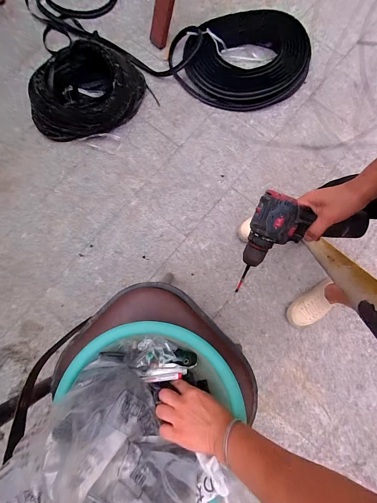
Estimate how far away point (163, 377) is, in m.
0.454
